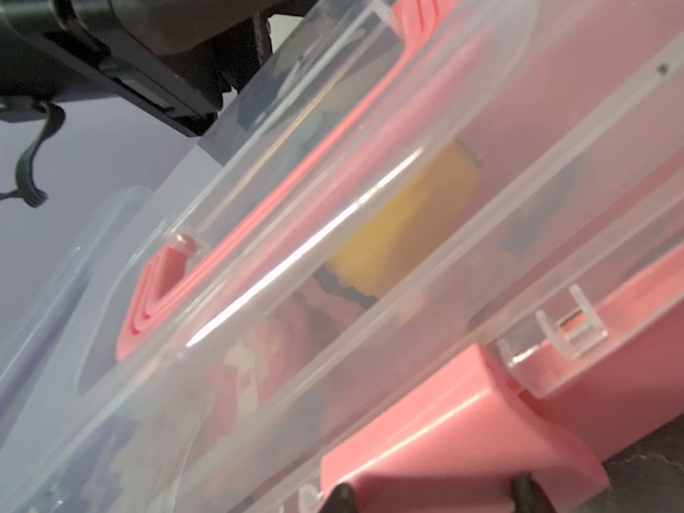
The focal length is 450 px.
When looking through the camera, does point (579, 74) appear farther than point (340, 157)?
No

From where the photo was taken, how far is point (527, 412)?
3.34 inches

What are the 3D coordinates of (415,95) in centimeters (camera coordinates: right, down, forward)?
(1.3, -2.7, 7.8)

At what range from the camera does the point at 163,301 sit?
14.3 centimetres

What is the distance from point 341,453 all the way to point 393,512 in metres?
0.018

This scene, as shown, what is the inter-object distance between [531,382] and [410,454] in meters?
0.028

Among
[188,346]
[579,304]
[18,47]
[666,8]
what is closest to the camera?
[666,8]

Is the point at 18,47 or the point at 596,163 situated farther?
the point at 18,47

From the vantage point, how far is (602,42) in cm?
6.2

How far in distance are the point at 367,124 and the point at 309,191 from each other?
17mm

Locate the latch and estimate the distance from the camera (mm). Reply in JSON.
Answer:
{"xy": [447, 421], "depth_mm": 84}

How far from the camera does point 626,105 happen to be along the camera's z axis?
6.0cm

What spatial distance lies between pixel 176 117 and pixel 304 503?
120mm

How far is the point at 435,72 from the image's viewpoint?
0.075m

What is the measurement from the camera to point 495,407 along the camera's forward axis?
8.1 cm

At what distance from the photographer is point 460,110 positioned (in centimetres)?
7.1

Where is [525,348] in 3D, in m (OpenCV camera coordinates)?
(0.038, 0.017, 0.086)

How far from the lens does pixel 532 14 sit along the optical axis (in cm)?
6.4
